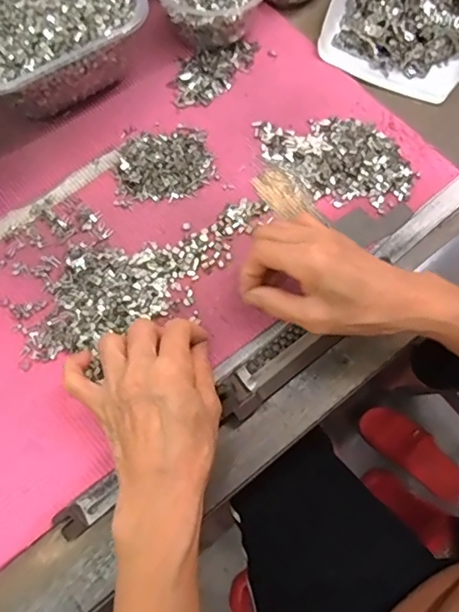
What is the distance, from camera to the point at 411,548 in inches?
21.81

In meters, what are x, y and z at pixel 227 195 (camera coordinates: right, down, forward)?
(-0.002, -0.099, 0.446)

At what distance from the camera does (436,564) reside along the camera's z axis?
54.1 cm

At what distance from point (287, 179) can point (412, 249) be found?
0.127 metres

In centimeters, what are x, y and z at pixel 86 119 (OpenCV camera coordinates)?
(-13.7, -18.0, 47.9)

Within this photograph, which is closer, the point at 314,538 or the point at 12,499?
the point at 12,499

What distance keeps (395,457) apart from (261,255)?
2.641ft

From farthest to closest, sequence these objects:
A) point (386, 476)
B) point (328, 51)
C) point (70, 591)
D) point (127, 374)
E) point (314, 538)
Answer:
1. point (386, 476)
2. point (314, 538)
3. point (328, 51)
4. point (70, 591)
5. point (127, 374)

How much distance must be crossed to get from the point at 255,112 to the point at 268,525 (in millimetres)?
441

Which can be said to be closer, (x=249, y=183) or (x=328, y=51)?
(x=249, y=183)

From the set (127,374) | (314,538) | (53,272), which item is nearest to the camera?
(127,374)

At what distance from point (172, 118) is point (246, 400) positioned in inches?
10.86

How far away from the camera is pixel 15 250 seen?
43.3 cm

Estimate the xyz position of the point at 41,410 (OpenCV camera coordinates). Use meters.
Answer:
(-0.141, 0.078, 0.391)

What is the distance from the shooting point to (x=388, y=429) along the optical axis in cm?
102.4

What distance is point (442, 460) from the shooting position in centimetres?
102.7

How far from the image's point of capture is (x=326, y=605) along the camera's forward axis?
0.531 metres

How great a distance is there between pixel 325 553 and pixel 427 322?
0.339 m

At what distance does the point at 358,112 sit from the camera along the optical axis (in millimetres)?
473

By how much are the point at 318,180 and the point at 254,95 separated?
0.383ft

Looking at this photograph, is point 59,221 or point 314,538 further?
point 314,538

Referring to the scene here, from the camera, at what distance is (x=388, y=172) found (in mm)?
440

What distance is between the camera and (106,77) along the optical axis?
466 millimetres
